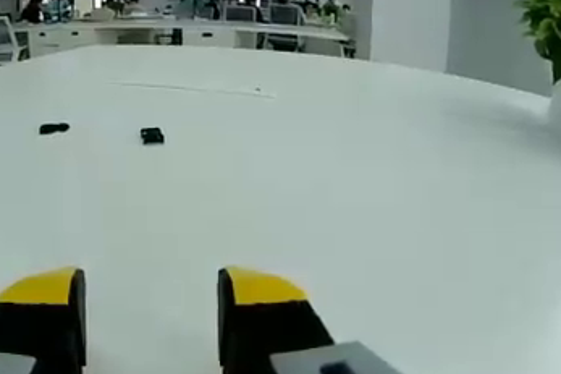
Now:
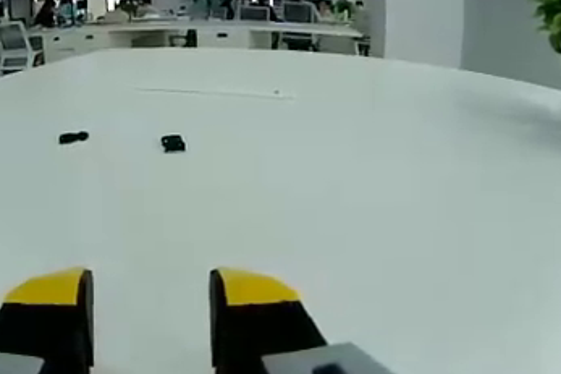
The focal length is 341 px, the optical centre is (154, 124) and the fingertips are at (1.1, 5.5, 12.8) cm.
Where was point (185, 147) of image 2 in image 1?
[164, 139]
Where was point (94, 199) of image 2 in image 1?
[76, 191]
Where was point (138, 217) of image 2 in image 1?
[120, 210]
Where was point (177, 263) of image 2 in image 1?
[160, 256]
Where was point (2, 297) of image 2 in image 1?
out of view
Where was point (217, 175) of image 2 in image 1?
[201, 171]
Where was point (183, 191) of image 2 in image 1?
[166, 186]
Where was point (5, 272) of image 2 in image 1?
out of view
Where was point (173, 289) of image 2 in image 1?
[162, 285]
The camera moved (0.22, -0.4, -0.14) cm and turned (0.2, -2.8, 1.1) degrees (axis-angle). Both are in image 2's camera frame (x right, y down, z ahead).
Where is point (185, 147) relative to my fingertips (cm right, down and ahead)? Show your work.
Same point in image 1: (164, 139)
Lens distortion: small
Corrected for the turn = (164, 139) rotated by (-0.2, 2.8, -1.1) degrees = (181, 140)
Disparity in y = 140 - 147 = -7 px, too small to triangulate
Depth ≈ 32.3 cm
Right of the camera = (x - centre x) * depth / focal length = (185 - 154) * 32.3 / 341 = 2.9 cm
Down from the camera = (y - centre y) * depth / focal length = (147 - 124) * 32.3 / 341 = 2.2 cm
Offset = (right, down, depth) - fingertips = (2.9, 2.2, 32.3) - (1.1, 5.5, 12.8) = (1.8, -3.3, 19.5) cm
Would closing now pinch that exact spot? no
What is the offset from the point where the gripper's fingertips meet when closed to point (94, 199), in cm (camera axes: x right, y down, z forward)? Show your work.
Same point in image 1: (76, 191)
Lens distortion: small
Corrected for the turn = (76, 191) rotated by (-0.2, 2.8, -1.1) degrees = (95, 193)
Disparity in y = 193 - 199 = -6 px, too small to triangulate
Depth ≈ 25.0 cm
Right of the camera ≈ -4.5 cm
Down from the camera ≈ 5.7 cm
Offset = (right, down, depth) - fingertips = (-4.5, 5.7, 25.0) - (1.1, 5.5, 12.8) = (-5.6, 0.2, 12.2) cm
Would closing now pinch that exact spot? no
